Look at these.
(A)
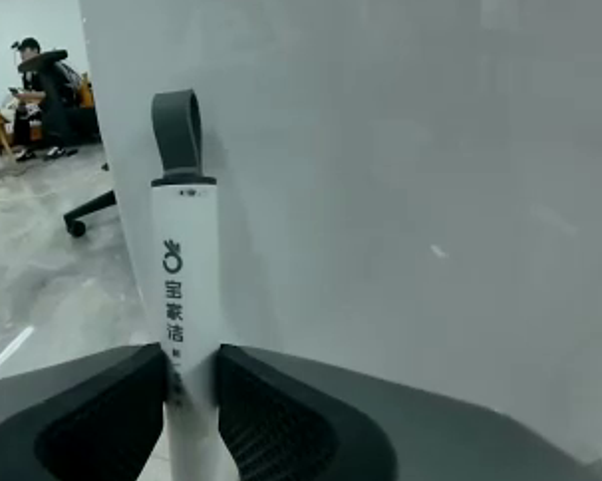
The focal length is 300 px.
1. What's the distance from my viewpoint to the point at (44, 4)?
about 6.2 ft
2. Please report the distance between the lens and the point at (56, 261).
about 2.3 ft
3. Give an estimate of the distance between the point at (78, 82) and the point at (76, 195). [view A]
about 6.1 ft
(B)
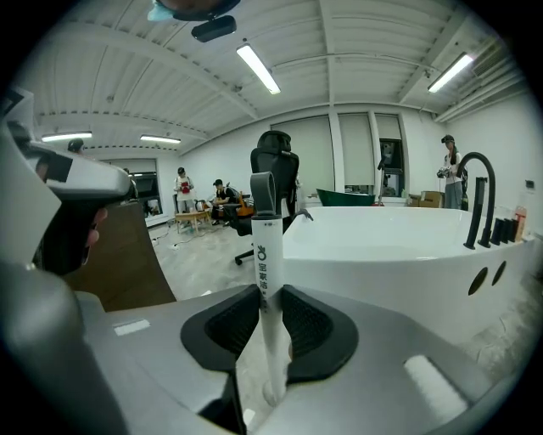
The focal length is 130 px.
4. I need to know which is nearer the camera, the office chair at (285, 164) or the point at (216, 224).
the office chair at (285, 164)
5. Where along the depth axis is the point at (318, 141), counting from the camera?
about 8.9 ft
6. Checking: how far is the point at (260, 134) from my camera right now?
about 10.1 ft
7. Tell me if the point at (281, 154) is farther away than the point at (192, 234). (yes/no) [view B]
no
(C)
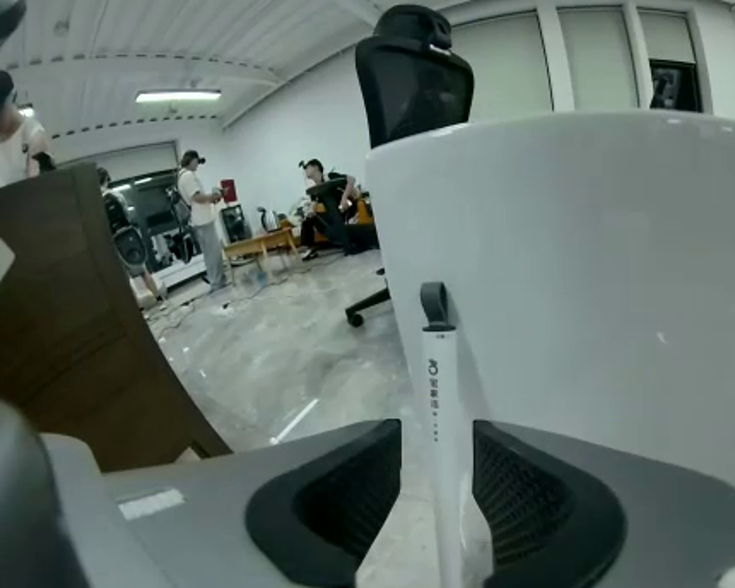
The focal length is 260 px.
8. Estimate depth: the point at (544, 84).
about 6.1 ft
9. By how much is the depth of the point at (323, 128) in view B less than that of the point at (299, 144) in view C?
3.8 ft
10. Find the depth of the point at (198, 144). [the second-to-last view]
about 11.9 ft
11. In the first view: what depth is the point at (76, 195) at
about 3.8 ft
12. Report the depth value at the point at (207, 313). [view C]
about 6.8 ft
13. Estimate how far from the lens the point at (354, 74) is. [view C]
about 9.4 ft
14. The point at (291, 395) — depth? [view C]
about 2.8 ft
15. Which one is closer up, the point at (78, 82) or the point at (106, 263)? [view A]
the point at (106, 263)
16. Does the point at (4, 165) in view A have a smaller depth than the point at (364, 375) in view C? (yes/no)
no
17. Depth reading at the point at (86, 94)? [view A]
about 6.8 ft
